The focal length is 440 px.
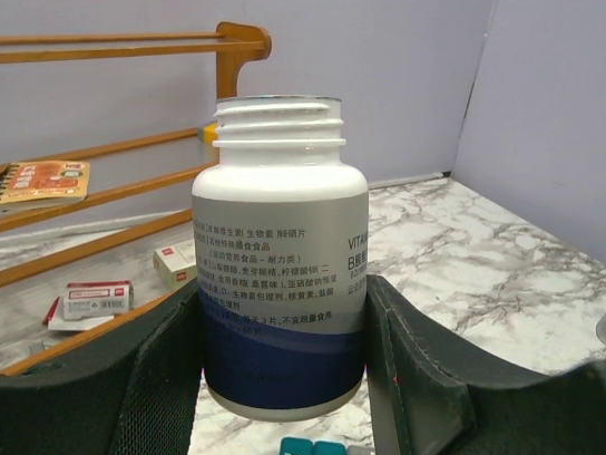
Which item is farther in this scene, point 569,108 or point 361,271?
point 569,108

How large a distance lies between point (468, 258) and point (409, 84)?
378 millimetres

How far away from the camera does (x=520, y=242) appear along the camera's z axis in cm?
77.1

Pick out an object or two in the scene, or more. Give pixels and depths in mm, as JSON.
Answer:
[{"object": "bottle", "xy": [280, 259], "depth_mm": 106}]

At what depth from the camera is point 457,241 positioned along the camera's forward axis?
75.5 centimetres

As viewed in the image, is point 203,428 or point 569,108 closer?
point 203,428

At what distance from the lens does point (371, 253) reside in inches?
27.37

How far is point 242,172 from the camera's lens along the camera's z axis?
0.358 feet

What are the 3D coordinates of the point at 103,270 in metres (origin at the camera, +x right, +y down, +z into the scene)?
(-0.273, 0.058, 0.596)

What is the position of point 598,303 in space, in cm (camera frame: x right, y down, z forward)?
(43.5, 11.2, 63.0)

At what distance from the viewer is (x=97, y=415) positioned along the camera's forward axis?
66 mm

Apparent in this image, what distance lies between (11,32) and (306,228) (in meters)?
0.601

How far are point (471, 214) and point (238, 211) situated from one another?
2.691ft

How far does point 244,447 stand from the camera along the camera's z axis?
1.290 ft

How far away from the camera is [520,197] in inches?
35.57

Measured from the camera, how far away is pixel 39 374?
0.231 ft

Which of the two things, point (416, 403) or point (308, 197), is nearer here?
point (416, 403)

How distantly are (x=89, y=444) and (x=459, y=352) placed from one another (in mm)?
64
